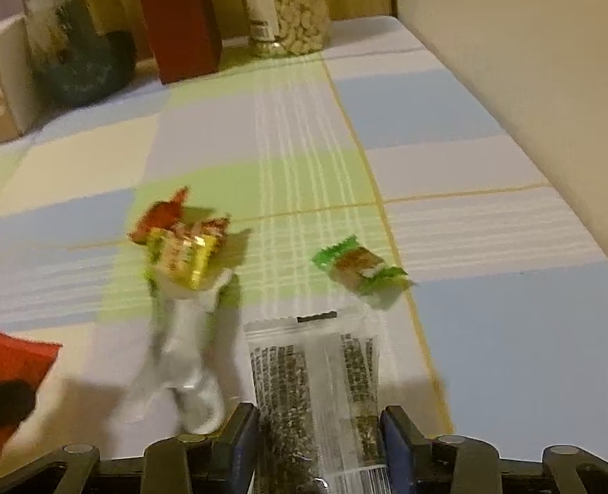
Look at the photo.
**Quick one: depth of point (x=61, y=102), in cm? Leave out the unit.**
57.8

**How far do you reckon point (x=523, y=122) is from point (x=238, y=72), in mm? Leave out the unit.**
329

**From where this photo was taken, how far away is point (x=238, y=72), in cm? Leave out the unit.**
56.0

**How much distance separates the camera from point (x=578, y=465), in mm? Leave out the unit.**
75

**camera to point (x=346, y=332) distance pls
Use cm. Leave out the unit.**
15.9

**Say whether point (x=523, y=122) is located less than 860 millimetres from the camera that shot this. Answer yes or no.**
Yes.

